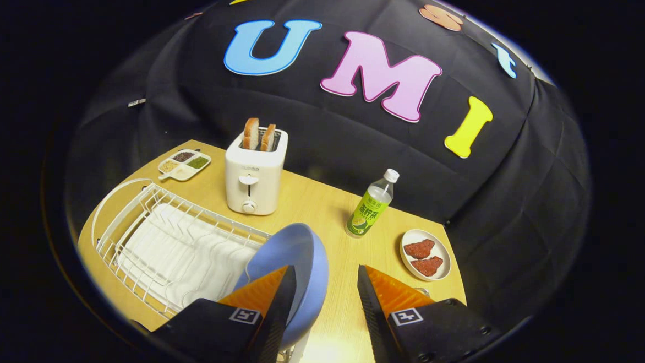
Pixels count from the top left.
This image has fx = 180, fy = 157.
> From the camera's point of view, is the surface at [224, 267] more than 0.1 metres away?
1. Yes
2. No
1. Yes
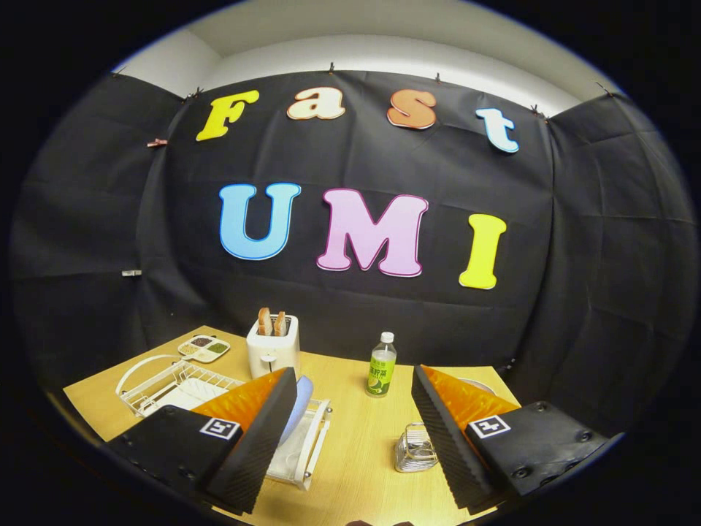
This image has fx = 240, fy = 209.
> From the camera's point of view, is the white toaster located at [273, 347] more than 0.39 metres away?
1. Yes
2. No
1. Yes
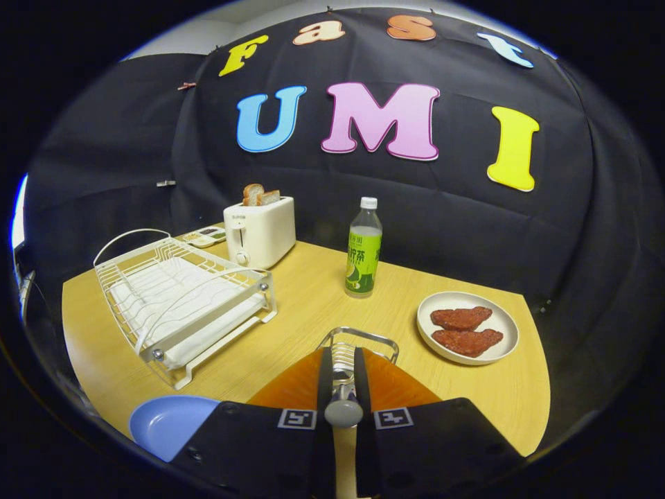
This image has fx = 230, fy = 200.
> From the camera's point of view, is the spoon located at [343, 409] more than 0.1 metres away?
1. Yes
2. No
2. No
